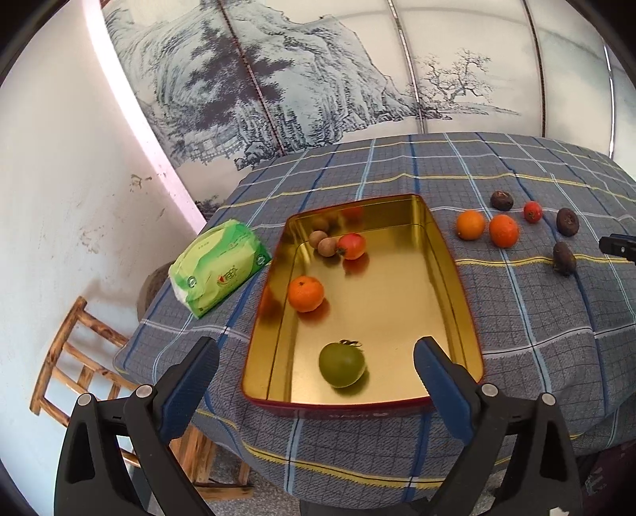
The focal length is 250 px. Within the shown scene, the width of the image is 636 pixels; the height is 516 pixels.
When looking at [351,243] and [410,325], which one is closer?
[410,325]

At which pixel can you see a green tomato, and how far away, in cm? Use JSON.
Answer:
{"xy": [342, 364], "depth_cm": 17.5}

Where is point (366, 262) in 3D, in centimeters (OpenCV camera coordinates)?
(5.9, -0.9, 28.7)

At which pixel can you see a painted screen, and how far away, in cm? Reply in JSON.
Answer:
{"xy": [318, 79], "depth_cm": 59.5}

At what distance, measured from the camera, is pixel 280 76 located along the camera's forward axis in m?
0.591

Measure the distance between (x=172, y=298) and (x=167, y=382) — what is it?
1.123 feet

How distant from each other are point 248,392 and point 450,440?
0.530 feet

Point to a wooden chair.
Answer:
[80,357]

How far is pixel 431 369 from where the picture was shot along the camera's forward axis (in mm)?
85

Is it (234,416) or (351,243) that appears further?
(351,243)

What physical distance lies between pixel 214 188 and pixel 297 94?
522mm

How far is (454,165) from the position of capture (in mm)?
398

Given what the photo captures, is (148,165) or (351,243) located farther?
(148,165)

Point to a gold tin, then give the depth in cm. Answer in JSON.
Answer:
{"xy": [446, 256], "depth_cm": 20.6}

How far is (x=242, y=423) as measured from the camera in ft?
0.601

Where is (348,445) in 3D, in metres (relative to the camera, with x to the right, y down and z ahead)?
(0.025, 0.138, 0.155)

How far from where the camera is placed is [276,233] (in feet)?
1.286

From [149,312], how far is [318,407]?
35.9cm

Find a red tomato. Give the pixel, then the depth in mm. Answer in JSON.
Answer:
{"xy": [352, 246], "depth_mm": 277}

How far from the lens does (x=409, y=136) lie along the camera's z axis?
57.2cm

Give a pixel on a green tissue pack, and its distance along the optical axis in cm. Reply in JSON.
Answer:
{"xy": [217, 267], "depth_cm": 29.2}

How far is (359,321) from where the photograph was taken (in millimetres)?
234

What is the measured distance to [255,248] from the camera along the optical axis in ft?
1.021
